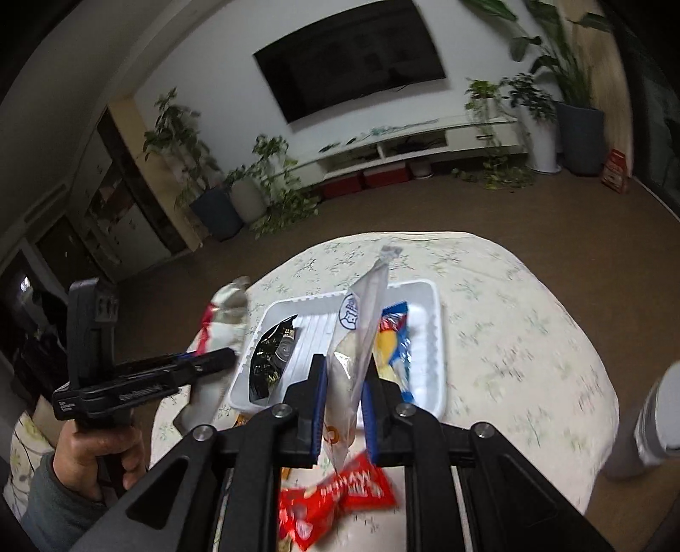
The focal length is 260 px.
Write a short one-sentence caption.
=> A gripper holds a package above a tray on a round table in a living room.
I'd like to know which is nearer the camera: the red bag at (x=332, y=497) or point (x=399, y=151).
=> red bag at (x=332, y=497)
what is distance of point (x=436, y=270) to the camera
Report lengths in centimetres. Just the number.
=> 38.0
Need to know the nearer one: point (x=178, y=160) or point (x=491, y=364).
=> point (x=491, y=364)
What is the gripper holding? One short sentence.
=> It is holding a long, pale plastic package between its jaws.
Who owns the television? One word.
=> Unknown
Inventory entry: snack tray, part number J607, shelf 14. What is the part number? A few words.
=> Part number J607
